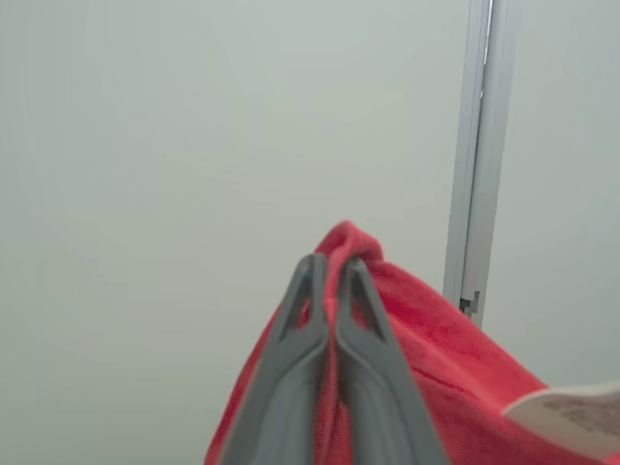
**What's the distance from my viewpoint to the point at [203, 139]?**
0.637 metres

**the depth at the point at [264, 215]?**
0.663 metres

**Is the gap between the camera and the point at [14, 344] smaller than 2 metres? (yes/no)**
yes

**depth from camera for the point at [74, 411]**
0.687 metres

